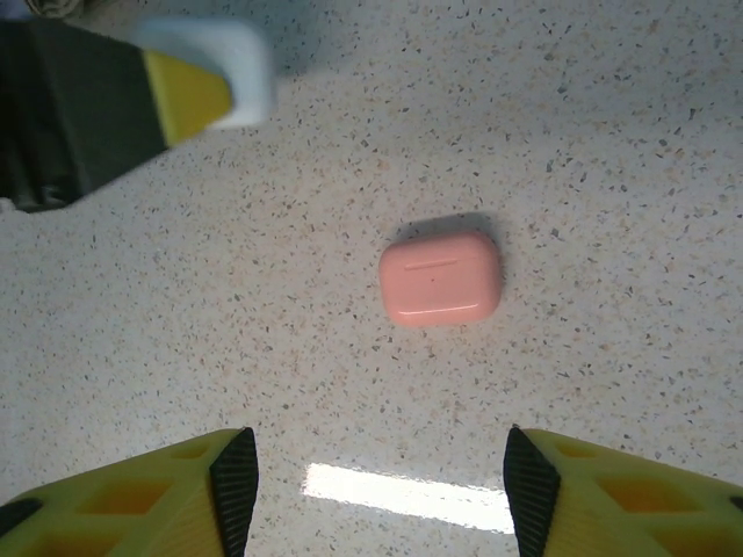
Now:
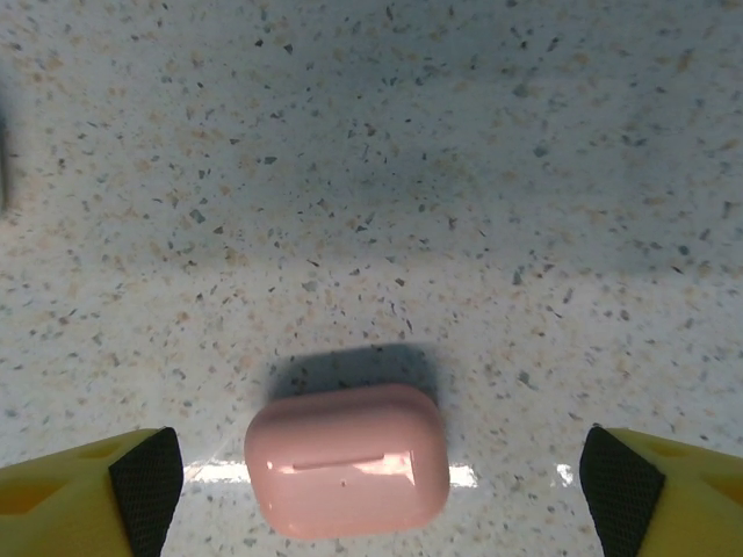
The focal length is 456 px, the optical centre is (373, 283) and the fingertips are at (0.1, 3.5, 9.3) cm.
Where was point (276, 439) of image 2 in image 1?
[396, 254]
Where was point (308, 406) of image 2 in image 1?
[415, 239]
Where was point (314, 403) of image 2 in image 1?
[419, 238]
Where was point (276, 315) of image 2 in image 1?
[403, 197]
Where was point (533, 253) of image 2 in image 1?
[559, 151]
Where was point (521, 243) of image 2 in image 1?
[551, 145]
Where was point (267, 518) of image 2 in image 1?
[386, 309]
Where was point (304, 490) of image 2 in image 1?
[409, 283]
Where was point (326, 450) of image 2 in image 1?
[423, 258]
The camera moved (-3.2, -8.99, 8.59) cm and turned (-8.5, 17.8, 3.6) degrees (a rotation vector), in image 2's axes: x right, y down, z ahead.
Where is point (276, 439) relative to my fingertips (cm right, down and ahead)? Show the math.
Match in image 1: (396, 254)
Lens distortion: small
Without the rotation = (396, 254) rotated by (8.5, -17.8, -3.6) degrees = (246, 185)
Parallax in y = 185 - 439 = -254 px
Pixels from centre = 185 - 283 = -98 px
Depth = (focal length * move down - pixels from centre * move ahead) / parallax = (456 * (-8.99) - (-98) * 8.59) / (-254) = (-4099.44 - (-841.82)) / (-254) = -3257.62 / (-254) = 12.8 cm
Right of the camera = (x - centre x) * depth / focal length = (276 - 373) * 12.8 / 456 = -2.7 cm
Down from the camera = (y - centre y) * depth / focal length = (439 - 283) * 12.8 / 456 = 4.4 cm
From the fingertips = (right, down, depth) - fingertips = (-2.7, 4.4, 12.8) - (0.1, 3.5, 9.3) = (-2.8, 0.9, 3.5) cm
If I closed now, would that point be between the fingertips? no
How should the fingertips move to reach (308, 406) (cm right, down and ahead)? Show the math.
Match in image 1: (415, 239)
Lens distortion: small
Without the rotation = (415, 239) rotated by (8.5, -17.8, -3.6) degrees = (265, 169)
Parallax in y = 169 - 406 = -237 px
Pixels from centre = 169 - 283 = -114 px
Depth = (focal length * move down - pixels from centre * move ahead) / parallax = (456 * (-8.99) - (-114) * 8.59) / (-237) = (-4099.44 - (-979.26)) / (-237) = -3120.18 / (-237) = 13.2 cm
Right of the camera = (x - centre x) * depth / focal length = (308 - 373) * 13.2 / 456 = -1.9 cm
Down from the camera = (y - centre y) * depth / focal length = (406 - 283) * 13.2 / 456 = 3.6 cm
From the fingertips = (right, down, depth) - fingertips = (-1.9, 3.6, 13.2) - (0.1, 3.5, 9.3) = (-2.0, 0.1, 3.9) cm
If I closed now, would that point be between the fingertips? no
